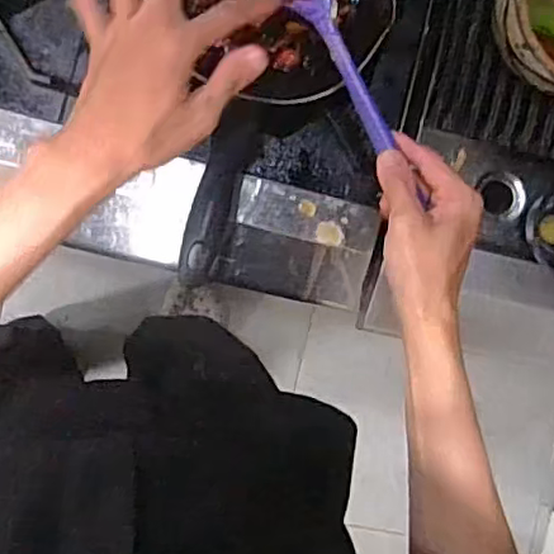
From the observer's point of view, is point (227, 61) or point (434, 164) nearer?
point (227, 61)

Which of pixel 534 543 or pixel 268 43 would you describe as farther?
pixel 534 543

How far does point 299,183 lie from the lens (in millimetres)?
669

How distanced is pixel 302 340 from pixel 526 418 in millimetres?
589

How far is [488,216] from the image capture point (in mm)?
734

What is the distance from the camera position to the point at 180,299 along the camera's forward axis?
1.481 m

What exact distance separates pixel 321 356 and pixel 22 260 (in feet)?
3.869

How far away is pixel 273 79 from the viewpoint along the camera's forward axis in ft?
2.014

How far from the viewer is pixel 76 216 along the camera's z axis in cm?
42.0

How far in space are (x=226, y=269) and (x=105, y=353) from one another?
0.891 m

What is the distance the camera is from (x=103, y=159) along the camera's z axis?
0.424m

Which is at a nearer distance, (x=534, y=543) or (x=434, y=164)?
(x=434, y=164)

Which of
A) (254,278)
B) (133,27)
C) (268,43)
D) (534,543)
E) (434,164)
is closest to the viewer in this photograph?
(133,27)

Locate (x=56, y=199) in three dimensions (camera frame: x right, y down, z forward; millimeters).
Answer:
(-126, -45, 416)

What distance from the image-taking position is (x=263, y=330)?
1.540 m

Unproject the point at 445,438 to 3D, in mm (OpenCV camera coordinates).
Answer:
(111, 105, 466)

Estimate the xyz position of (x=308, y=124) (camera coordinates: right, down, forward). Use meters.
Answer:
(0.030, -0.143, 0.658)

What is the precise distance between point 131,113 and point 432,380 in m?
0.257

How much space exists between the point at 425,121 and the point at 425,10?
0.110 m

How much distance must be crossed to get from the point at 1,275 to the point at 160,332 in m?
0.897

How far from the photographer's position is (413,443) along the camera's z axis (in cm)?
47.7

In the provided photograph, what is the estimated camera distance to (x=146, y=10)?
0.429 metres

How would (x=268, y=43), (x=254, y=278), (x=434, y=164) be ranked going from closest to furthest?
(x=434, y=164), (x=268, y=43), (x=254, y=278)
